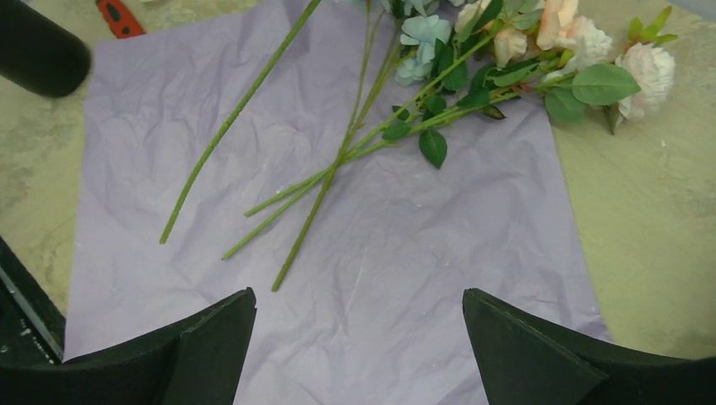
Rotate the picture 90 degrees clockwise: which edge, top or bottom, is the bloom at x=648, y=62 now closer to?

Bottom.

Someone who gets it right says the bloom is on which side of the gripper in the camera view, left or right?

Right.

